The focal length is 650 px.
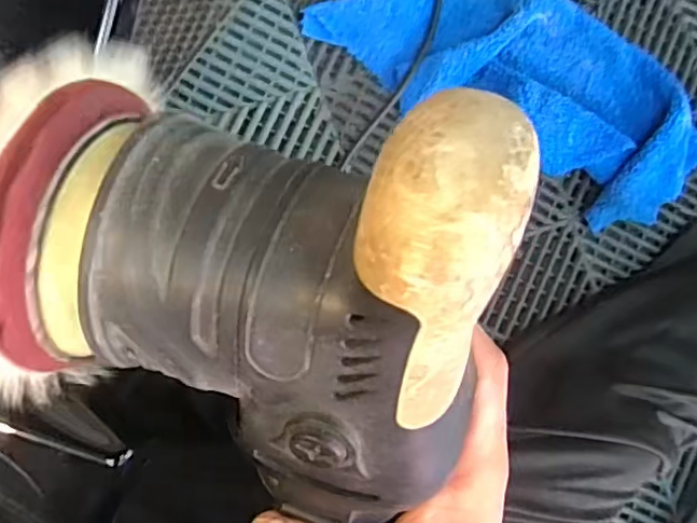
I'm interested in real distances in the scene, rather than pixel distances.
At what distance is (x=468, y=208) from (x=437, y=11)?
574 millimetres

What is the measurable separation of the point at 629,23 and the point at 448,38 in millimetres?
202

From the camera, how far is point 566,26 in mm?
657

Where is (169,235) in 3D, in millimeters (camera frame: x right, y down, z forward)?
(-44, -6, 160)

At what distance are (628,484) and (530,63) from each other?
395mm

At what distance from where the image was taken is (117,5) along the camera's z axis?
0.203 metres

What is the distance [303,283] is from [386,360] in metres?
0.027

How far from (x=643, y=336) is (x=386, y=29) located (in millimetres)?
371

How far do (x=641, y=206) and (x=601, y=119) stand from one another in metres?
0.092

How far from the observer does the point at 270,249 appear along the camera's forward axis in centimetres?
15.7

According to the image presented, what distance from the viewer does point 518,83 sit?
622 millimetres

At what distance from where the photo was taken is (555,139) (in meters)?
0.633

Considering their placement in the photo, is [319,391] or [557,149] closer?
[319,391]

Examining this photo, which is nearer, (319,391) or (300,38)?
(319,391)

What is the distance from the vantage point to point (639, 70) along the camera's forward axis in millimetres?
658

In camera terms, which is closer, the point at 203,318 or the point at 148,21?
the point at 203,318

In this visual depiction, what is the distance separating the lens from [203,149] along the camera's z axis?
0.174 meters

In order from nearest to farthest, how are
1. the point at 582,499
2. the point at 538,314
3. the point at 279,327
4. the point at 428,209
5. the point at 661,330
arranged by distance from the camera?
the point at 428,209 → the point at 279,327 → the point at 582,499 → the point at 661,330 → the point at 538,314

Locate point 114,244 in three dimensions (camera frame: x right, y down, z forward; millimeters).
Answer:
(-58, -3, 159)

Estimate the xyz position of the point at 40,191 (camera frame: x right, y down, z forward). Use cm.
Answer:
(-7.9, -1.7, 16.7)

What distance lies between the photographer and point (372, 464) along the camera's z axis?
0.178 meters

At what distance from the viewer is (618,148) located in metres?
0.639

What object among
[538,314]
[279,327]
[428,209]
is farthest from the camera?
[538,314]
